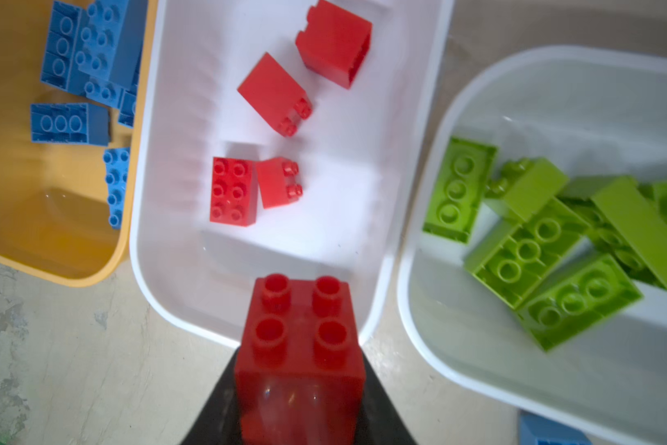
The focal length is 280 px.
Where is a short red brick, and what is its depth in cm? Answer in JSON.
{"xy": [300, 339], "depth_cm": 7.4}
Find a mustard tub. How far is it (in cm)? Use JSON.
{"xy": [15, 220], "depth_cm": 24.1}
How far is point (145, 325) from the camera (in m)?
0.263
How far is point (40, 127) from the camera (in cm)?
24.7
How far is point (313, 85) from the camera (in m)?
0.213
